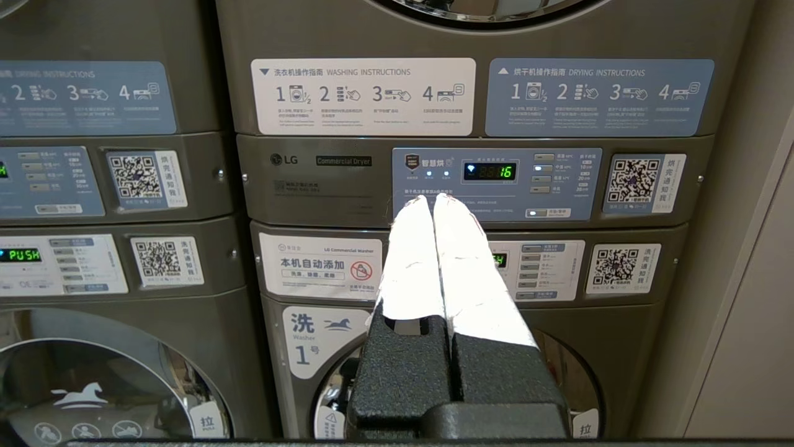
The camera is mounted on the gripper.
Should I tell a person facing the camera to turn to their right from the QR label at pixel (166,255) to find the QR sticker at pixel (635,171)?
no

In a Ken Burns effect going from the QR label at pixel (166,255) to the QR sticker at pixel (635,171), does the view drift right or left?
right

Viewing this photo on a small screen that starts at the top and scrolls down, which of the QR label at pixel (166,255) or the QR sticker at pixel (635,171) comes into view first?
the QR sticker

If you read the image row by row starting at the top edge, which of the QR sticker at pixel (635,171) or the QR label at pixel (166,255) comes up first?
the QR sticker

